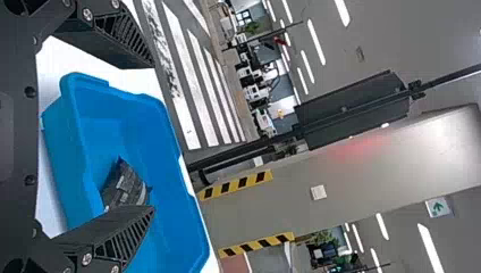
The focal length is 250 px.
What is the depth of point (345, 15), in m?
4.288
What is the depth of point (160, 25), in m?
2.894
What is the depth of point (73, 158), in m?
0.271
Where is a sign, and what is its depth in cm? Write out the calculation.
Pixel: (438, 206)
Edge pixels: (428, 209), (449, 205)
Apparent size = √((449 - 428)² + (209 - 205)²) = 21 px
Real size ≈ 24.7 cm
Distance = focal length · real size / apparent size = 250 · 24.7 / 21 = 294.0 cm
